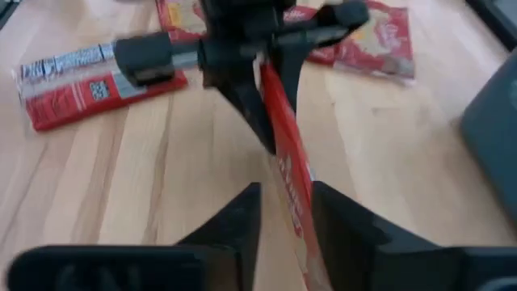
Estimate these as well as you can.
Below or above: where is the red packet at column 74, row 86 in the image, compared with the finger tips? above
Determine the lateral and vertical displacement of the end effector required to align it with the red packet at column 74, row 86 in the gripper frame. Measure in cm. left: 20.5 centimeters, then up: 2.0 centimeters
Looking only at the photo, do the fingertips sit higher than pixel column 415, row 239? yes
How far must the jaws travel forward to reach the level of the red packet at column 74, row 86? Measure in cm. approximately 18.0 centimeters
